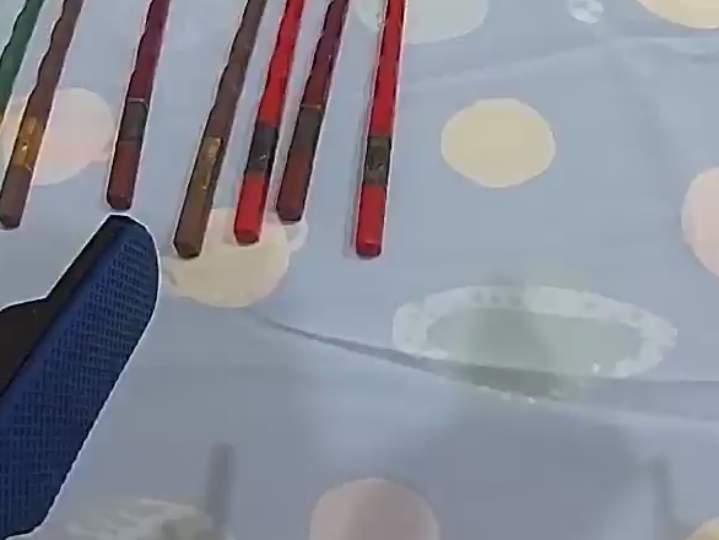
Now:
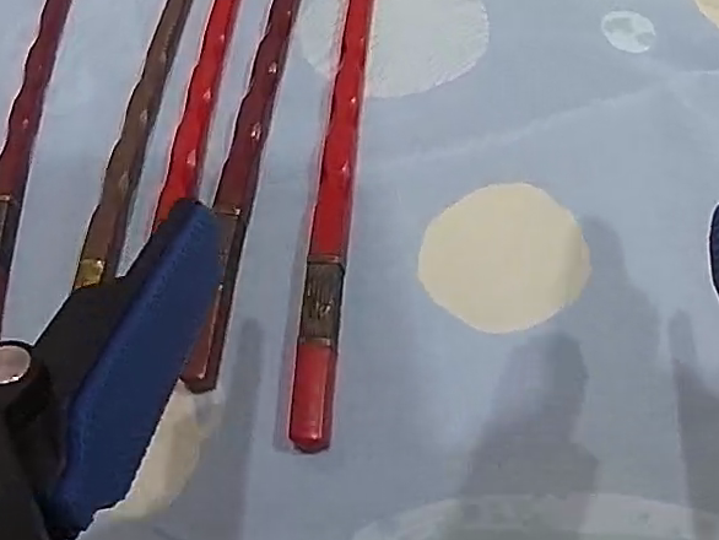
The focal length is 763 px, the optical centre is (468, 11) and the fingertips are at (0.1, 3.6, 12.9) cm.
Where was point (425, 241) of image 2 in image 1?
[445, 131]
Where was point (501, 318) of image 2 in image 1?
[496, 178]
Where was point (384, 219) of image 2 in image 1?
[417, 116]
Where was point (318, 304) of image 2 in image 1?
[376, 163]
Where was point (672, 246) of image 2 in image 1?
[612, 142]
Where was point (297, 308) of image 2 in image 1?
[360, 167]
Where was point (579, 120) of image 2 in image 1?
[550, 63]
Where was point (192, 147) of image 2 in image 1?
[282, 68]
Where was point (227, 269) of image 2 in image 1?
[309, 144]
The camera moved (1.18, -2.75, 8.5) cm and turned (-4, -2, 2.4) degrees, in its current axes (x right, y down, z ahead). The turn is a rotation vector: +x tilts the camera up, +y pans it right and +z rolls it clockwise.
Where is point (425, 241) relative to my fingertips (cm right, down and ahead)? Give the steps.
Same point in image 1: (445, 131)
Lens distortion: small
Corrected for the turn = (445, 131) rotated by (4, 2, -2.4) degrees = (476, 77)
Parallax in y = 77 - 241 = -164 px
Pixels from centre = 77 - 11 = 66 px
Depth = (focal length * move down - pixels from centre * move ahead) / parallax = (763 * (-2.75) - 66 * 8.5) / (-164) = (-2098.25 - 561) / (-164) = -2659.25 / (-164) = 16.2 cm
Right of the camera ≈ -0.9 cm
Down from the camera ≈ 5.1 cm
From the fingertips = (right, down, depth) - fingertips = (-0.9, 5.1, 16.2) - (0.1, 3.6, 12.9) = (-1.0, 1.5, 3.3) cm
Between the fingers? no
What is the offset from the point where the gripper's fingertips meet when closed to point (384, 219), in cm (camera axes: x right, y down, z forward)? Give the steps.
Same point in image 1: (417, 116)
Lens distortion: small
Corrected for the turn = (417, 116) rotated by (4, 2, -2.4) degrees = (447, 64)
Parallax in y = 64 - 219 = -155 px
Pixels from centre = 64 - 11 = 53 px
Depth = (focal length * move down - pixels from centre * move ahead) / parallax = (763 * (-2.75) - 53 * 8.5) / (-155) = (-2098.25 - 450.5) / (-155) = -2548.75 / (-155) = 16.4 cm
Right of the camera = (x - centre x) * depth / focal length = (384 - 468) * 16.4 / 763 = -1.8 cm
Down from the camera = (y - centre y) * depth / focal length = (219 - 11) * 16.4 / 763 = 4.5 cm
From the fingertips = (right, down, depth) - fingertips = (-1.8, 4.5, 16.4) - (0.1, 3.6, 12.9) = (-1.9, 0.9, 3.5) cm
Between the fingers? no
